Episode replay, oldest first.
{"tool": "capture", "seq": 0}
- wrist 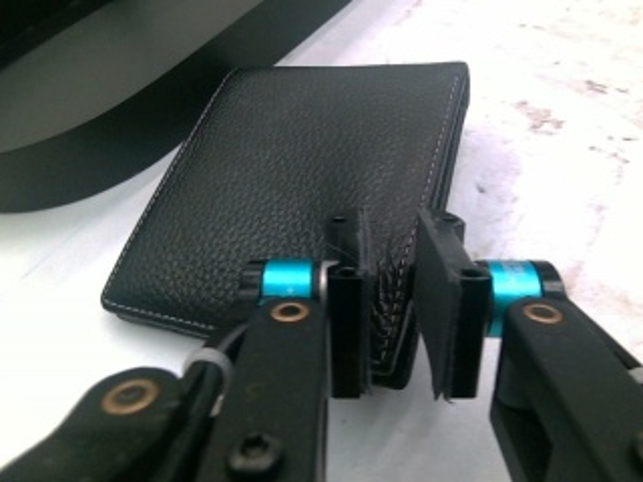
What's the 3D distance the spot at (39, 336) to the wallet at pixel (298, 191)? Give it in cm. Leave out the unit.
10.0
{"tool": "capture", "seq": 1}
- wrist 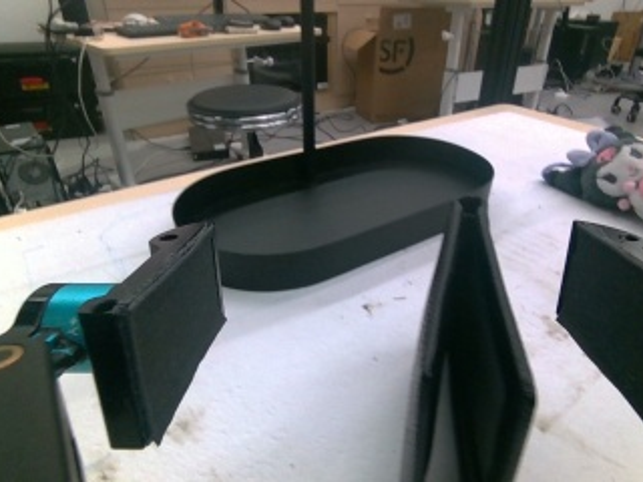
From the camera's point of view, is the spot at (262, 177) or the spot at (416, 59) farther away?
spot at (416, 59)
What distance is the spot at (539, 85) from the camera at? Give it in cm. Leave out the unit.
241.9
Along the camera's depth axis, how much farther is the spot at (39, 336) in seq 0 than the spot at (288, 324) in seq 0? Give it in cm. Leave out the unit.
7.9
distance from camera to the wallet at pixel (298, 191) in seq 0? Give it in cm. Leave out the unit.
13.0
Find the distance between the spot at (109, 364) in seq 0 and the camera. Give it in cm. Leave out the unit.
14.0
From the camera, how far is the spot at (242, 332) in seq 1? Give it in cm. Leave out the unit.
26.5
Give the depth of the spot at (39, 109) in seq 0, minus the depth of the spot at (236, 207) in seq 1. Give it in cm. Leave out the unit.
-17.5
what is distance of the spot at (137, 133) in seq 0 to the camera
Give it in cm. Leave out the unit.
17.4
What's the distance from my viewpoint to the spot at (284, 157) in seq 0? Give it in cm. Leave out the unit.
14.3
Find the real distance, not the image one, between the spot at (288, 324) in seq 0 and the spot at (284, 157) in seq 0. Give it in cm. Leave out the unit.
8.3
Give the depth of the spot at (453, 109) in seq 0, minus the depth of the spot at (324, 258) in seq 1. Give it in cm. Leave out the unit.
-15.9
